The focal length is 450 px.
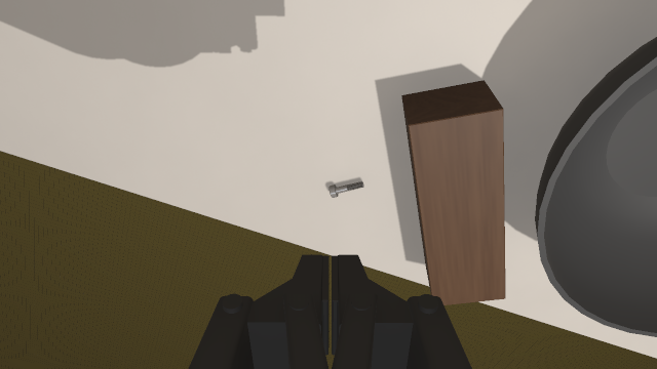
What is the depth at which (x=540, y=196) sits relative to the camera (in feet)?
0.665

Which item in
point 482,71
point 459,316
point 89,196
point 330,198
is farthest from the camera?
point 459,316

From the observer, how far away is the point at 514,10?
8.31 inches

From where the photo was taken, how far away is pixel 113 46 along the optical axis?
23.1cm

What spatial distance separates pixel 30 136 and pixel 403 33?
222 mm

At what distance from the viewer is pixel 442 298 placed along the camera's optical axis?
26.7 cm

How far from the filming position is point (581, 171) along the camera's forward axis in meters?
0.248

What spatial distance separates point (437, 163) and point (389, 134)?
4.2 centimetres

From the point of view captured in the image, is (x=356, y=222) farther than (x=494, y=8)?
Yes

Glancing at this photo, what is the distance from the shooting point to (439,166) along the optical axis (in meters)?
0.217

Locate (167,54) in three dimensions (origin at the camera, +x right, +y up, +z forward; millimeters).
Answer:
(-83, 67, 232)

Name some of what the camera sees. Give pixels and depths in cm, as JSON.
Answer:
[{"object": "block", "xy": [459, 189], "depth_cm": 22.4}, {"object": "bolt", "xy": [343, 189], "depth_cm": 26.5}]

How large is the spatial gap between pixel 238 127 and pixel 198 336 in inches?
63.36

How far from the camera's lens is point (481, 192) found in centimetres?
22.4

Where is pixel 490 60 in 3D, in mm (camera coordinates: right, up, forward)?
(81, 62, 225)

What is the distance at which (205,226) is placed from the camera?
4.532 feet

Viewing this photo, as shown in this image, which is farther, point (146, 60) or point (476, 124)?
point (146, 60)
